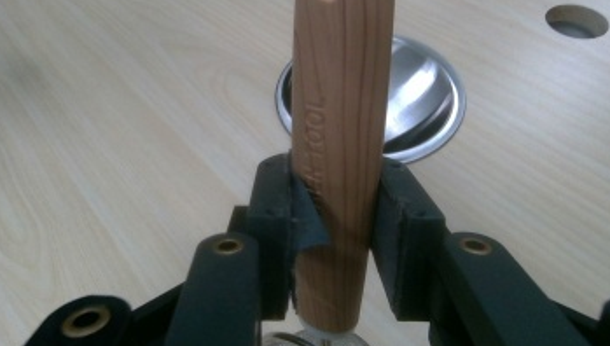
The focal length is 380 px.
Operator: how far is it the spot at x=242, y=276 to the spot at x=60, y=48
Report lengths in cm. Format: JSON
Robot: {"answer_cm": 40.3}
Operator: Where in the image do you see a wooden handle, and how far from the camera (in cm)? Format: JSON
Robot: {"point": [341, 124], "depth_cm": 8.1}
